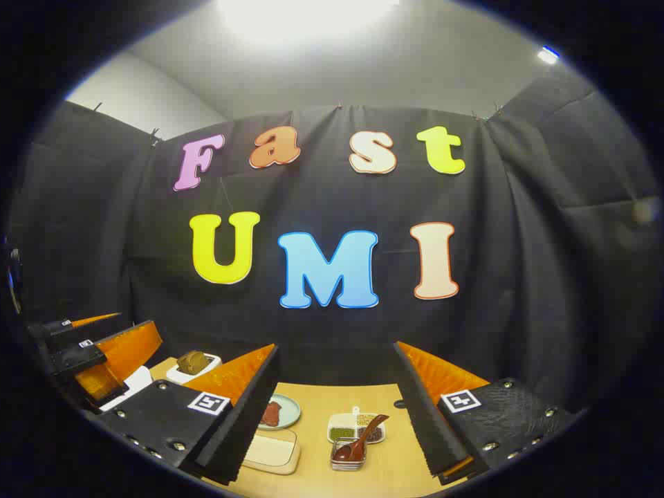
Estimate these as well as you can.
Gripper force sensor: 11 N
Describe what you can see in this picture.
Black and orange gripper fingers reach over a table with plates, small containers and a brown spoon, in front of a black curtain with colourful letters reading 'Fast UMI'.
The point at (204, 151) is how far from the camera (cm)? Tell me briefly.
85.4 cm.
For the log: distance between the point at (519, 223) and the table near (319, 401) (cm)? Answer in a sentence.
The distance is about 109.1 cm.
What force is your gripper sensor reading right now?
11 N
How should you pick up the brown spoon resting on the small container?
Gently, by its handle
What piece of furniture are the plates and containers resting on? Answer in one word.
Table
